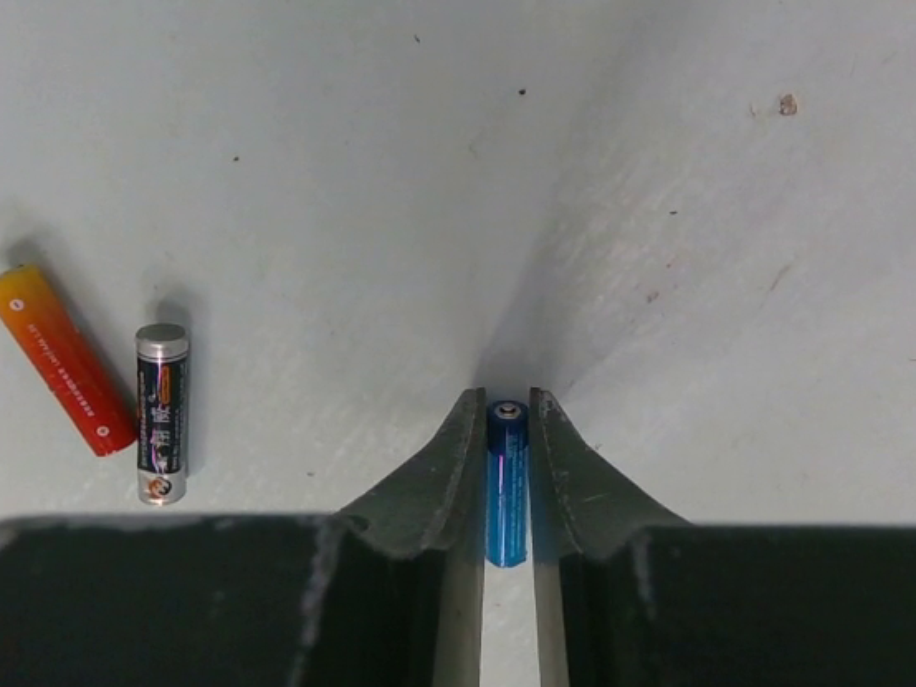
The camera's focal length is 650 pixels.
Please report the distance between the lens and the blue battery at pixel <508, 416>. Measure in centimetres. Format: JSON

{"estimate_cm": 14.7}

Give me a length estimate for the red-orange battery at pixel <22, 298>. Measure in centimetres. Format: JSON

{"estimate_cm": 4.2}

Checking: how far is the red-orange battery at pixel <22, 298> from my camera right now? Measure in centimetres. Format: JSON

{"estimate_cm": 12.7}

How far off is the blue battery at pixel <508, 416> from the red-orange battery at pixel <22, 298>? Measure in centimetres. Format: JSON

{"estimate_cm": 10.2}

